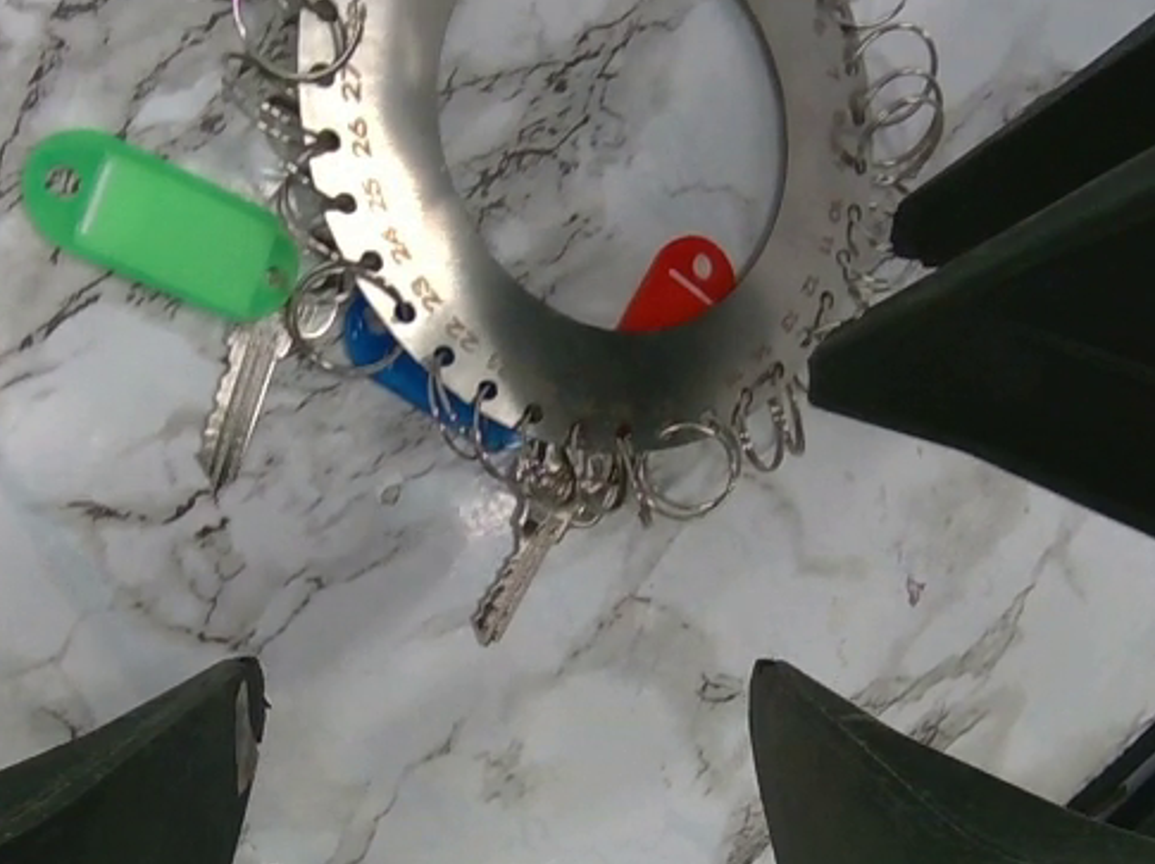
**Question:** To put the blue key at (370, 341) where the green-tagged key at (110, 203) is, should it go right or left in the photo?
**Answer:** Left.

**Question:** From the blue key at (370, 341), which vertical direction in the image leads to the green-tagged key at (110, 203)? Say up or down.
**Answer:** Up.

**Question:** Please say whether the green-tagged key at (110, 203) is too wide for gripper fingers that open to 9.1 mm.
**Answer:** Yes.

